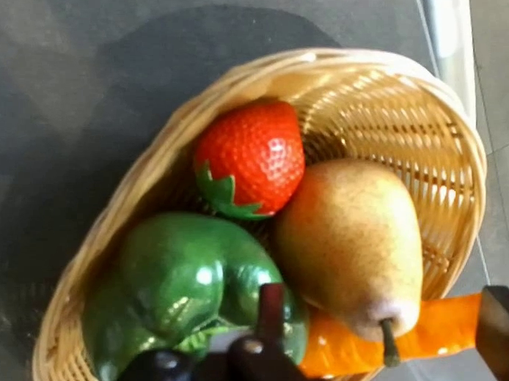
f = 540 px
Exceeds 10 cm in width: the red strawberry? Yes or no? No
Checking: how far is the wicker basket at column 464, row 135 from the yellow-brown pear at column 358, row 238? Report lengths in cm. 6
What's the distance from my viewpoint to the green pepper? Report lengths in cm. 18
